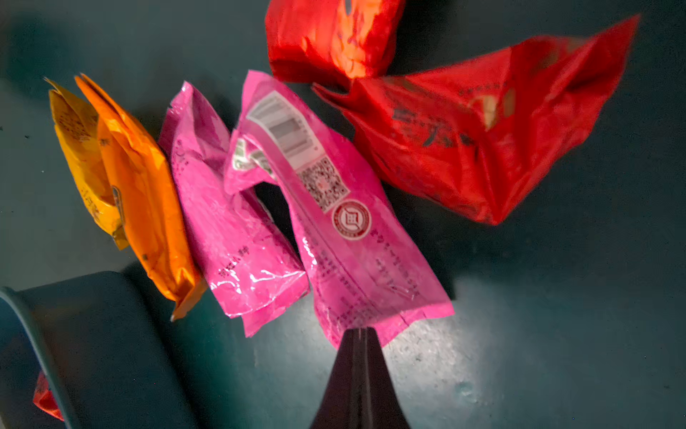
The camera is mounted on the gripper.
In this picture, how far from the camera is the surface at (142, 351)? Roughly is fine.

19 cm.

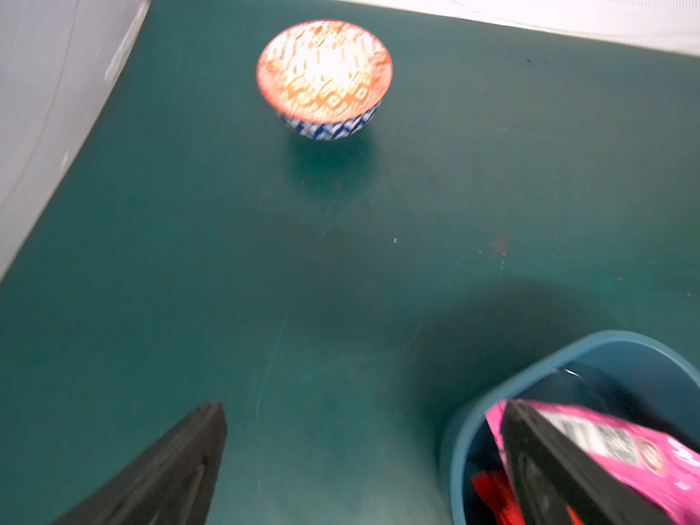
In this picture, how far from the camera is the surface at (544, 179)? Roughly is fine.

28 cm.

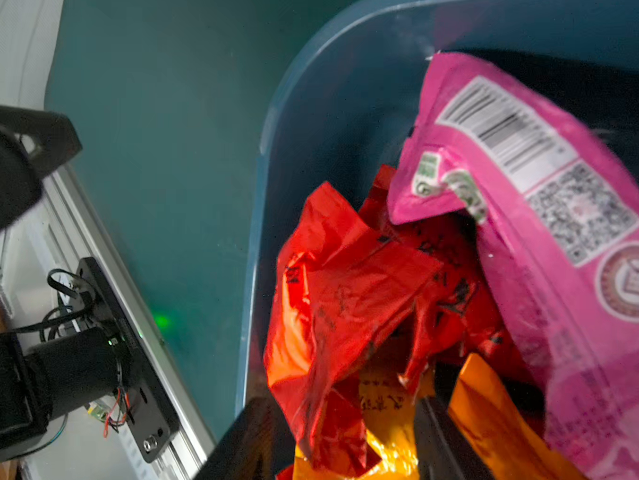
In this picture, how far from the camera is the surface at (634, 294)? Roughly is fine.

7 cm.

